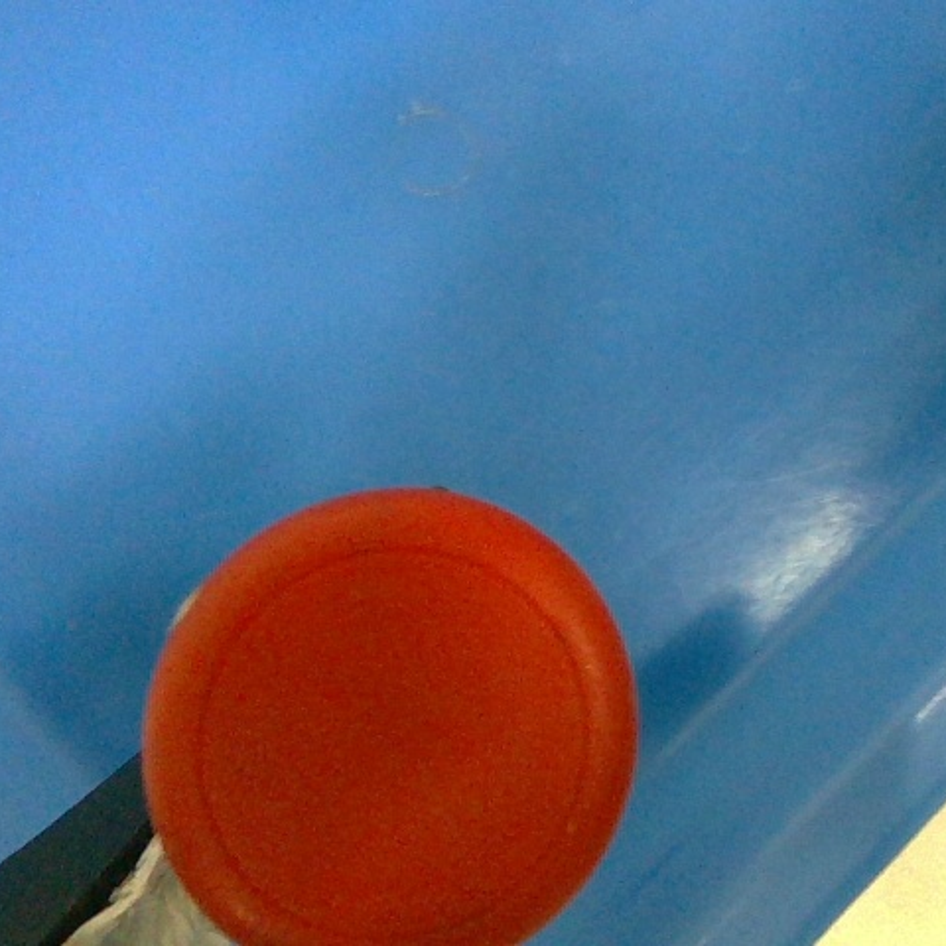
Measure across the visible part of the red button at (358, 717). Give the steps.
Actual size ≈ 3.6 cm
Endpoints: (146, 717), (635, 717)
Size in the image = 635 - 146 = 489 px
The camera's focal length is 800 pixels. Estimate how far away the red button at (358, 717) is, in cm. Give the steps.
Depth = focal length * actual size / size in the image = 800 * 3.6 / 489 = 5.9 cm
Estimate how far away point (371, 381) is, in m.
0.133
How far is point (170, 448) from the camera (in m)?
0.127
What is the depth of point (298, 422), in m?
0.130
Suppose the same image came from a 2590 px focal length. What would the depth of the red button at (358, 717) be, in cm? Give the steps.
Depth = focal length * actual size / size in the image = 2590 * 3.6 / 489 = 19.1 cm
